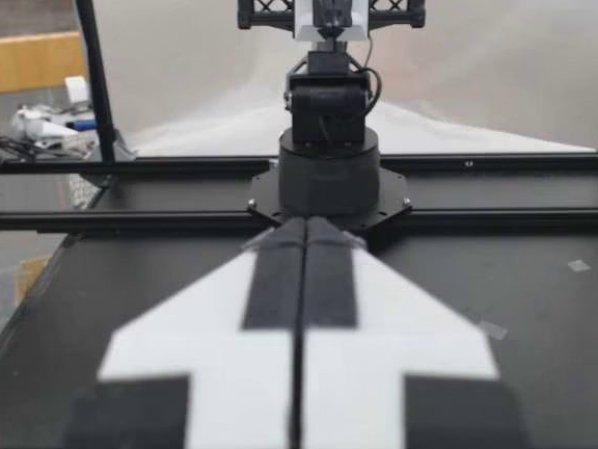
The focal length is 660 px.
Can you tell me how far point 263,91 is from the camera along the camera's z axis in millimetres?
1081

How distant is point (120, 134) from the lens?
0.966 meters

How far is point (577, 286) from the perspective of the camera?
68.5 centimetres

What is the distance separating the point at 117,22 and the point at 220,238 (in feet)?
1.139

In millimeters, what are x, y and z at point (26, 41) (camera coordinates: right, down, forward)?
(-1498, -1009, 3659)

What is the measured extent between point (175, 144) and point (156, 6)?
0.208 m

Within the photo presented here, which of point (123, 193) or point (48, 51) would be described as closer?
point (123, 193)

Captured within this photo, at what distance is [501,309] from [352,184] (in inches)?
8.24

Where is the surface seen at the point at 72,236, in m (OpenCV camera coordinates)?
(-0.275, 0.015, 0.802)

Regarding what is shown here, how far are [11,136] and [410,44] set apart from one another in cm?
255.0

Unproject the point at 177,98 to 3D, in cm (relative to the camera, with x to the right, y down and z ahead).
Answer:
(-18.6, -19.3, 101.7)

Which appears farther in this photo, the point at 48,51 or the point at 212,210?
the point at 48,51

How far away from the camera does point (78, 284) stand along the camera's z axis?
2.315 feet

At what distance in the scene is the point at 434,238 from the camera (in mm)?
779

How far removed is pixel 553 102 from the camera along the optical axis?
102.5 cm

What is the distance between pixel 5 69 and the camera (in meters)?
3.703

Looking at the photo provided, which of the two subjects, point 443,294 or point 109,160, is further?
point 109,160

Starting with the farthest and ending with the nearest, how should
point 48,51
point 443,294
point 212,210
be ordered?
point 48,51 > point 212,210 > point 443,294

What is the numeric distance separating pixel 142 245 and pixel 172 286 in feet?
0.327

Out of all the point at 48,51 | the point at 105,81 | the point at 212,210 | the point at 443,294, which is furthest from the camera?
the point at 48,51

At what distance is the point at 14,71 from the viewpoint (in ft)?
12.201

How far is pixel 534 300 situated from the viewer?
66.1cm

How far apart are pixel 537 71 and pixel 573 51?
0.189 ft
